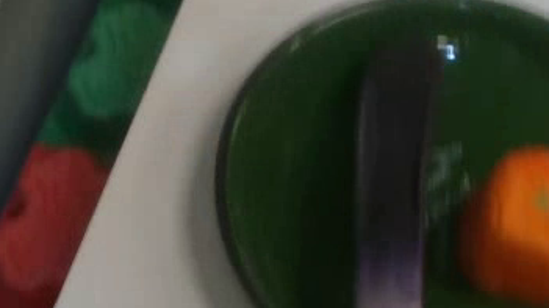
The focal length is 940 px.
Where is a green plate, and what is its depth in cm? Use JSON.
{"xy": [287, 193], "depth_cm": 47.1}
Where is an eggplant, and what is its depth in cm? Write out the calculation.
Position in the image: (394, 229)
Edges: (355, 230), (424, 234)
Apparent size = sqrt((424 - 355)**2 + (234 - 230)**2) = 69 px
Physical size ~ 3.0 cm
Distance from the camera = focal length * physical size / apparent size = 940 * 3.0 / 69 = 40.9 cm
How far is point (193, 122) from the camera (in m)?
0.496
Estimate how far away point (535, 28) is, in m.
0.503
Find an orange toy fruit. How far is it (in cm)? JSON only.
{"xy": [532, 222], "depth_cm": 42.2}
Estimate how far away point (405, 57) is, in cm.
47.2
